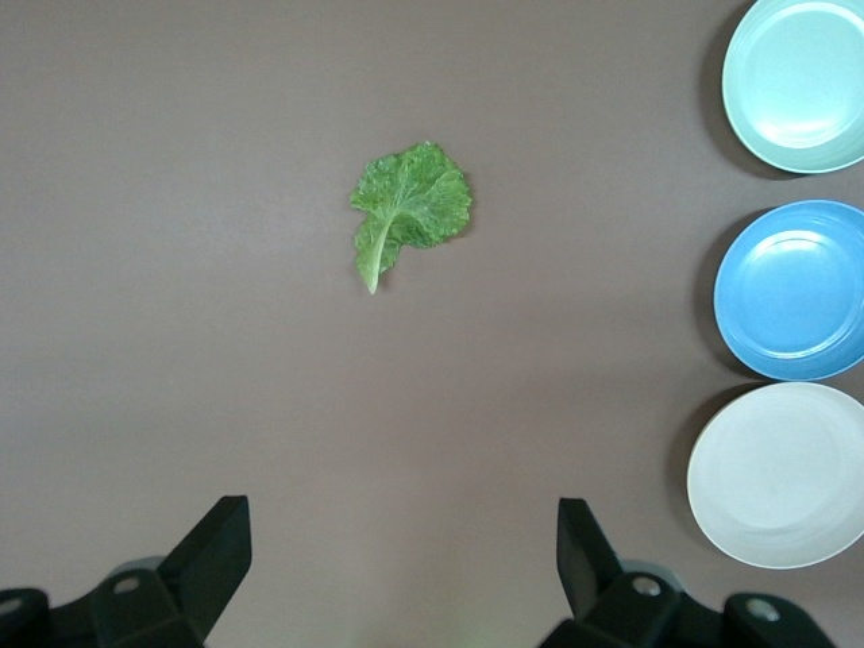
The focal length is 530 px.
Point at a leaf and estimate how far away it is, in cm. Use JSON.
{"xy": [412, 192], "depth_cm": 57.0}
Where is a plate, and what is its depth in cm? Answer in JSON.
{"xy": [775, 473], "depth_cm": 61.1}
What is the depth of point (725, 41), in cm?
55.2
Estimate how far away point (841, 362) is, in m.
0.575
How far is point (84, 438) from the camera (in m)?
0.641
